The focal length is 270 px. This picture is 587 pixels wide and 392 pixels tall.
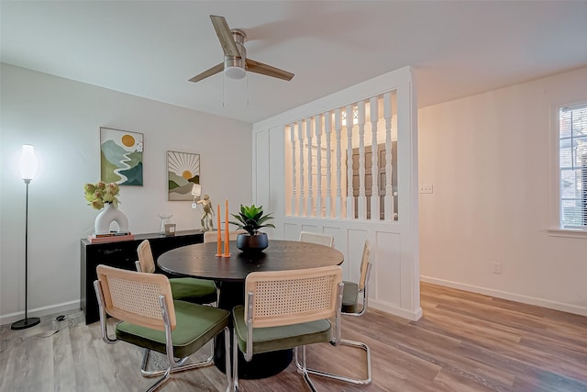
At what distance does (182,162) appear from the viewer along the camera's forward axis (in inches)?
143

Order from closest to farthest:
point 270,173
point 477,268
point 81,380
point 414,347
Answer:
point 81,380 → point 414,347 → point 477,268 → point 270,173

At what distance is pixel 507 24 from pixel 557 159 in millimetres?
1650

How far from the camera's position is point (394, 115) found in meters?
3.41

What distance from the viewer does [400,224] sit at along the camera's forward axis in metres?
2.63

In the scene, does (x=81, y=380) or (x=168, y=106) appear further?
(x=168, y=106)

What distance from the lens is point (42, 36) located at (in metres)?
2.08

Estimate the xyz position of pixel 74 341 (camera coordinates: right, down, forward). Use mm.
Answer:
(-1790, 1193, 2174)

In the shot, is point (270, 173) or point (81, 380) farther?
point (270, 173)

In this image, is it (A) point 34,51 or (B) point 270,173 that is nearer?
(A) point 34,51

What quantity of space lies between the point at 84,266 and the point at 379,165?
3.72 metres

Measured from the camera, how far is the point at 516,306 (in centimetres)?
284

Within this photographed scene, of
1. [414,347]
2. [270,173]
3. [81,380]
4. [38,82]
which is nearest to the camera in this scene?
[81,380]

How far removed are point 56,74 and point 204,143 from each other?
1694 mm

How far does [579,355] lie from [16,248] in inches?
189

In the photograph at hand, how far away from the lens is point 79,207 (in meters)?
2.88

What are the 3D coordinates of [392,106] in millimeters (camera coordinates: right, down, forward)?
(1037, -936, 2795)

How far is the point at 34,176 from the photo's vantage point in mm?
2553

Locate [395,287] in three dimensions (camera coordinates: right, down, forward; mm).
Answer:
(1034, 928, 2688)

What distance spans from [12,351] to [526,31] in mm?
4619

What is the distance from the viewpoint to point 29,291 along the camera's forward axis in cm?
261

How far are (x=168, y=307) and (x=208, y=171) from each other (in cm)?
296

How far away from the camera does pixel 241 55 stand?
5.94 feet
